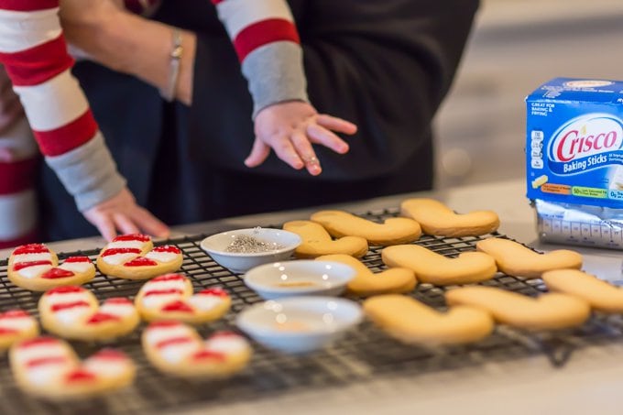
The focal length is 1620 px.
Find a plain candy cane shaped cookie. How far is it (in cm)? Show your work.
Position in the image: (524, 308)
Endpoints: (445, 295), (588, 315)
Size in pixels = √((588 - 445)² + (315 - 295)²) = 144 px
Real size ≈ 10.0 cm
Distance = focal length × real size / size in pixels = 1620 × 10.0 / 144 = 112.5 cm
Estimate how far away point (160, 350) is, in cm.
106.6
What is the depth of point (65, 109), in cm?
138.6
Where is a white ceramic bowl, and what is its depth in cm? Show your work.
Position in the image: (300, 322)
Endpoints: (238, 326), (362, 317)
Size in pixels = √((362 - 238)² + (326 - 317)²) = 124 px
Real size ≈ 8.5 cm
Distance = focal length × real size / size in pixels = 1620 × 8.5 / 124 = 111.0 cm
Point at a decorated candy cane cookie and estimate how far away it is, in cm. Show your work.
Position in the image: (67, 369)
Endpoints: (10, 364), (134, 376)
Size in pixels = √((134 - 10)² + (376 - 364)²) = 125 px
Real size ≈ 8.0 cm
Distance = focal length × real size / size in pixels = 1620 × 8.0 / 125 = 103.7 cm
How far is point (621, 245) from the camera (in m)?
1.295
